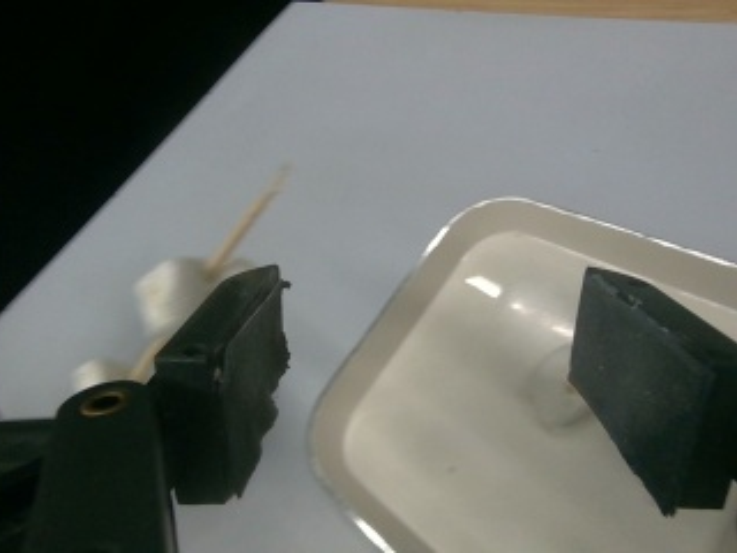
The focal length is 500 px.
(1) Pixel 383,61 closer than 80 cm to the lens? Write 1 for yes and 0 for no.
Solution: 1
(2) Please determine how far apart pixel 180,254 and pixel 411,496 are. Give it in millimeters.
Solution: I'd say 235 mm.
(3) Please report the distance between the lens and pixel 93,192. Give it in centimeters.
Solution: About 70 cm.
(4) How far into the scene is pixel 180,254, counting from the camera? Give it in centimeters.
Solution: Its depth is about 35 cm.
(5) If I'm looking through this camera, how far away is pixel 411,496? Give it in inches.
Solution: Looks like 8 in.
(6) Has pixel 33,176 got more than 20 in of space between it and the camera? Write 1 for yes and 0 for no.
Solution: 1
